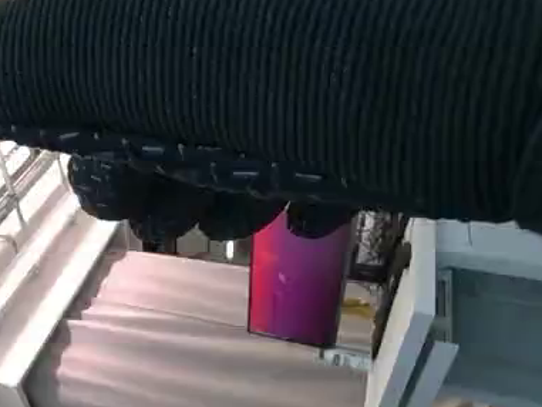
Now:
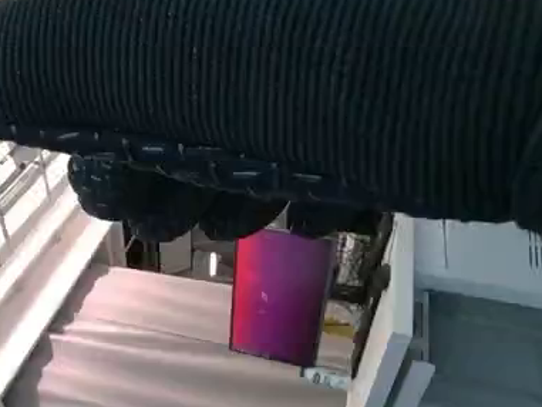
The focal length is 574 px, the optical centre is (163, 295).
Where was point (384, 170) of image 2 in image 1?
on the gripper
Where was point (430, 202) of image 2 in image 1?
on the gripper
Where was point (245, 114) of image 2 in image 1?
on the gripper
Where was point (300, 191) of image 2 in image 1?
on the gripper
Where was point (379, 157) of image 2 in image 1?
on the gripper
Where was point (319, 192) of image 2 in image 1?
on the gripper
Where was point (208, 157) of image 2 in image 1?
on the gripper
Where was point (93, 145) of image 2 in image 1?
on the gripper
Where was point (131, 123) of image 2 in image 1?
on the gripper
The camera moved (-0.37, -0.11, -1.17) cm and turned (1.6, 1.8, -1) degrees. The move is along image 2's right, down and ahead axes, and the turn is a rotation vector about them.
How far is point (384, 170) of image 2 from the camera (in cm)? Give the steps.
In image 1: it moves with the camera, so can't triangulate
Depth ≈ 6.5 cm
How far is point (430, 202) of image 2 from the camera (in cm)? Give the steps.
In image 1: it moves with the camera, so can't triangulate
Depth ≈ 6.4 cm
